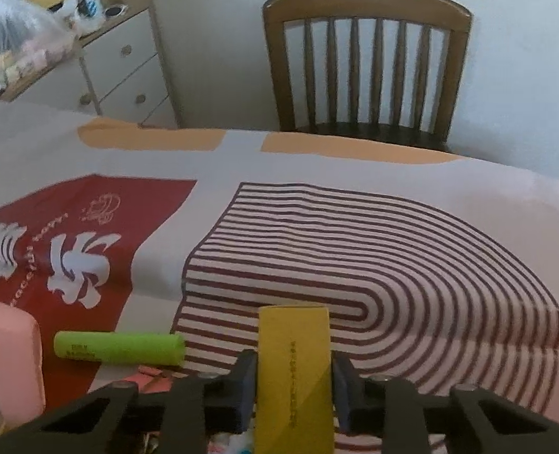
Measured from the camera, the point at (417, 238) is 24 cm away.
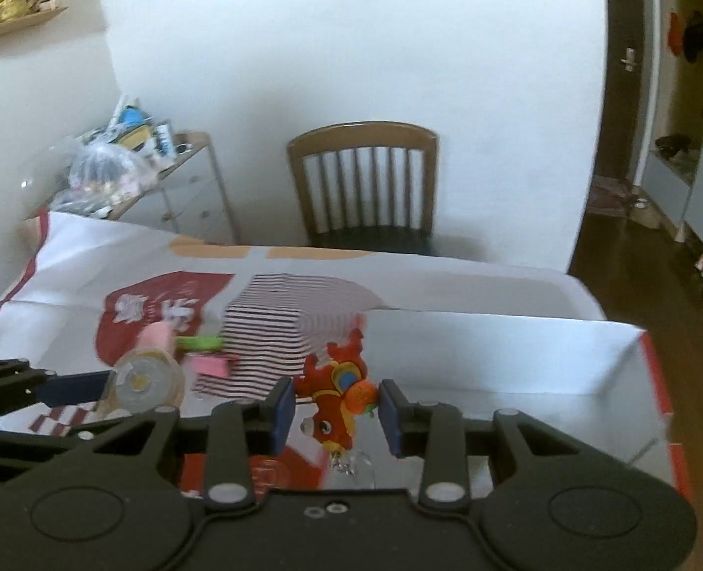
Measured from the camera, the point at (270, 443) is 9 cm away.
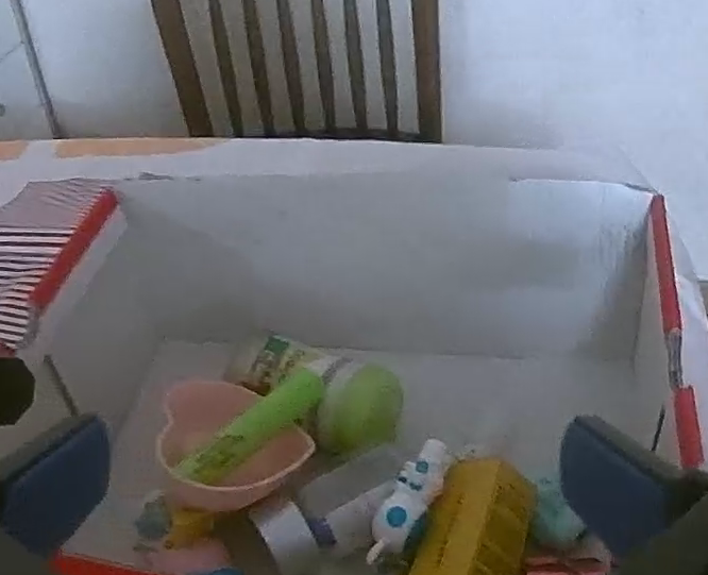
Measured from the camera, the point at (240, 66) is 128 cm away.
